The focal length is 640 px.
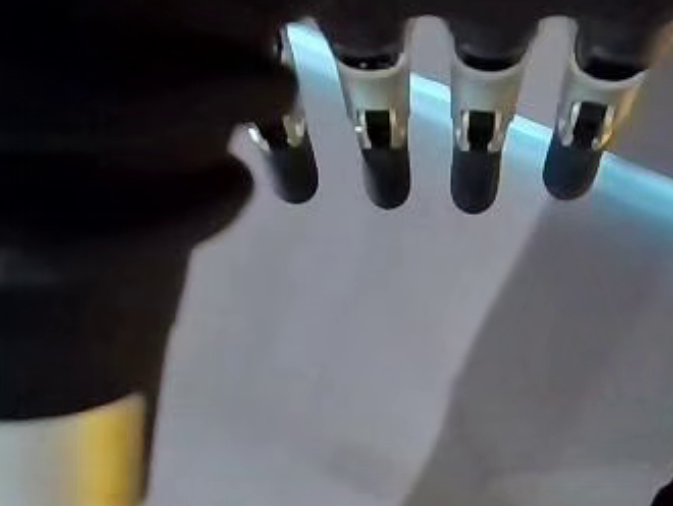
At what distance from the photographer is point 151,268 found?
7.1 cm

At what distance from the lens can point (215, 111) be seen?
68mm

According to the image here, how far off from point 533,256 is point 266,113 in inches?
29.68

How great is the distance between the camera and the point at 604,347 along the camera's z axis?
0.757m

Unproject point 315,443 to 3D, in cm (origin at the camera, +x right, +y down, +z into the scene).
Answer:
(-3.2, 27.4, 90.6)

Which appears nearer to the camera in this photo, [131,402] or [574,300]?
[131,402]

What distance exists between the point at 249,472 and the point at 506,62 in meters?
0.895

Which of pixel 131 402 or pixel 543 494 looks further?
pixel 543 494

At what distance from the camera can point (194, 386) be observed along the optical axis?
3.172 feet

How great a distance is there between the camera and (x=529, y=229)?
78.6cm

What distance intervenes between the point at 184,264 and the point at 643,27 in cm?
7.2

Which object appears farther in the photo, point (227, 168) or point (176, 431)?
point (176, 431)

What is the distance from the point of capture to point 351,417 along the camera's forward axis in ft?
2.900

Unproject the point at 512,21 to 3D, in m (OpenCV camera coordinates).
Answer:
(0.024, -0.031, 0.092)

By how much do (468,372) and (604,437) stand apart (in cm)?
19.2

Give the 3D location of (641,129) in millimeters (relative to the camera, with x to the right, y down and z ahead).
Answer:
(344, -138, 728)

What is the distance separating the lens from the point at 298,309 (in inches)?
35.63

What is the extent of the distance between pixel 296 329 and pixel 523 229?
338mm

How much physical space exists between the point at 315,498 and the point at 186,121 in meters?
0.921

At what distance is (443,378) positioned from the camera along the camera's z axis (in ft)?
2.732

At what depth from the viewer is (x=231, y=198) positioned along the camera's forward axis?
7.8 cm
